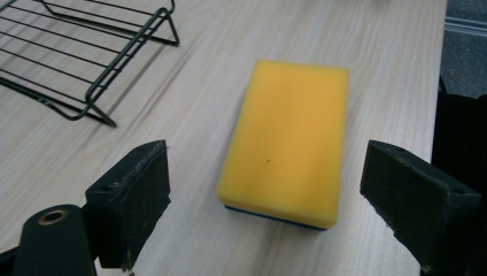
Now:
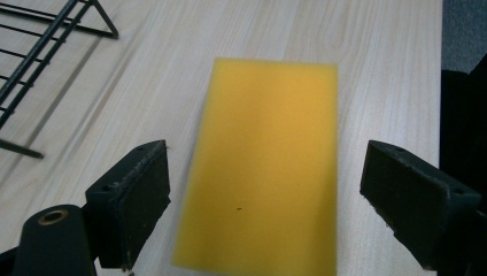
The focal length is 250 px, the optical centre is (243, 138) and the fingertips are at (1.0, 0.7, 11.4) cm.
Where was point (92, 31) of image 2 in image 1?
[159, 40]
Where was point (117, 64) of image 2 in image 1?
[177, 64]
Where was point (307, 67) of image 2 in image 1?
[326, 69]
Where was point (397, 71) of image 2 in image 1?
[401, 82]
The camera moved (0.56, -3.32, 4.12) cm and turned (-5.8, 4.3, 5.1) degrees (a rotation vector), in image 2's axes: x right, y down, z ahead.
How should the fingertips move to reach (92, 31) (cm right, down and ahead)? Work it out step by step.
Same point in image 1: (159, 40)
Lens distortion: small
Without the rotation = (159, 40) rotated by (5.8, -4.3, -5.1) degrees = (123, 15)
Shift in x = 123 - 92 = 31 px
Pixels from centre = 123 - 243 = -120 px
Depth = (focal length * move right - pixels from centre * move ahead) / shift = (250 * 0.56 - (-120) * 4.12) / 31 = (140 - (-494.4)) / 31 = 634.4 / 31 = 20.5 cm
Right of the camera = (x - centre x) * depth / focal length = (92 - 243) * 20.5 / 250 = -12.4 cm
Down from the camera = (y - centre y) * depth / focal length = (31 - 138) * 20.5 / 250 = -8.8 cm
Offset = (right, down, depth) - fingertips = (-12.4, -8.8, 20.5) - (1.0, 0.7, 11.4) = (-13.4, -9.5, 9.1) cm
Would the fingertips close on that exact spot? no
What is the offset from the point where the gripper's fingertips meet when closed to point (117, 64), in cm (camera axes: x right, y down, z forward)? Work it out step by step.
Same point in image 1: (177, 64)
Lens distortion: small
Without the rotation = (177, 64) rotated by (5.8, -4.3, -5.1) degrees = (146, 41)
Shift in x = 146 - 117 = 29 px
Pixels from centre = 146 - 243 = -97 px
Depth = (focal length * move right - pixels from centre * move ahead) / shift = (250 * 0.56 - (-97) * 4.12) / 29 = (140 - (-399.64)) / 29 = 539.64 / 29 = 18.6 cm
Right of the camera = (x - centre x) * depth / focal length = (117 - 243) * 18.6 / 250 = -9.4 cm
Down from the camera = (y - centre y) * depth / focal length = (64 - 138) * 18.6 / 250 = -5.5 cm
Offset = (right, down, depth) - fingertips = (-9.4, -5.5, 18.6) - (1.0, 0.7, 11.4) = (-10.4, -6.2, 7.2) cm
Would the fingertips close on that exact spot? no
